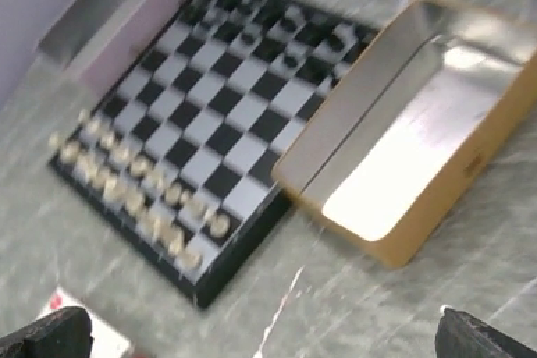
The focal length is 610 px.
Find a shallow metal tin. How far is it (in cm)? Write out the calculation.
Location: (411, 100)
Edges: (320, 211), (486, 10)
Size in pixels = sqrt((486 - 320)^2 + (211 - 10)^2) = 261 px
True size ≈ 19.2 cm
Distance from the camera = focal length * true size / size in pixels = 610 * 19.2 / 261 = 44.9 cm
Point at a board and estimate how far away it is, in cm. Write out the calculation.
Location: (169, 155)
Edges: (120, 233), (323, 11)
Size in pixels = sqrt((323 - 120)^2 + (233 - 11)^2) = 301 px
True size ≈ 27.5 cm
Distance from the camera = focal length * true size / size in pixels = 610 * 27.5 / 301 = 55.7 cm
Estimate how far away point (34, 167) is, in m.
0.678
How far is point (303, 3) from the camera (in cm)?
57.2
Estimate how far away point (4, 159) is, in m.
0.708
